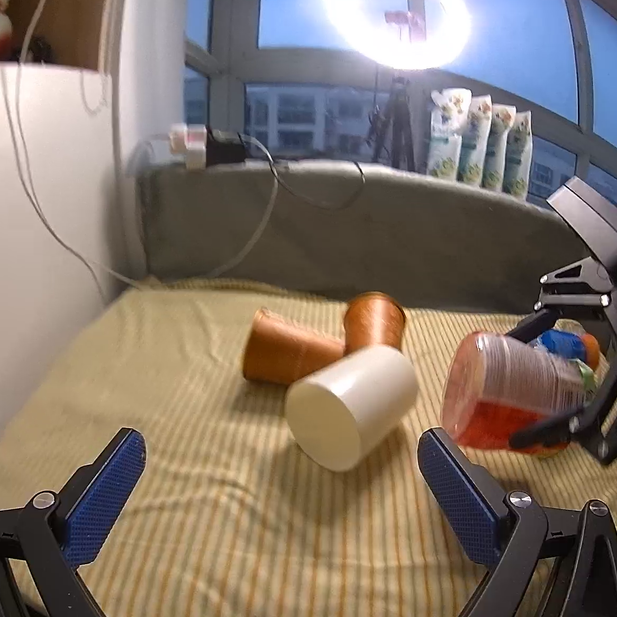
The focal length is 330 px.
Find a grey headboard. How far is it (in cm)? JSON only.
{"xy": [421, 241], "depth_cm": 46.9}
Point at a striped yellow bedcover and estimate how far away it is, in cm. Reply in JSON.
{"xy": [230, 529], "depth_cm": 18.9}
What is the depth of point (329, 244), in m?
0.485
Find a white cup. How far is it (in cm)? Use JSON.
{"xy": [342, 410], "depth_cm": 20.4}
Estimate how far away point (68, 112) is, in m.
0.304
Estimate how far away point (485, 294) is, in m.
0.497
